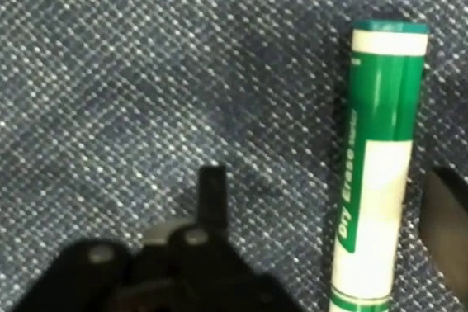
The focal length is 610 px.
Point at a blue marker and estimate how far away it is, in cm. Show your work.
Pixel: (377, 166)
Edge pixels: (345, 175), (406, 182)
Size in pixels = √((406 - 345)² + (182 - 175)²) = 61 px
Actual size ≈ 1.7 cm
Depth = focal length · actual size / size in pixels = 610 · 1.7 / 61 = 17.0 cm
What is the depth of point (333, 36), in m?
0.175
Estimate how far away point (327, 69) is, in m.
0.177
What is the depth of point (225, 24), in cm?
17.6
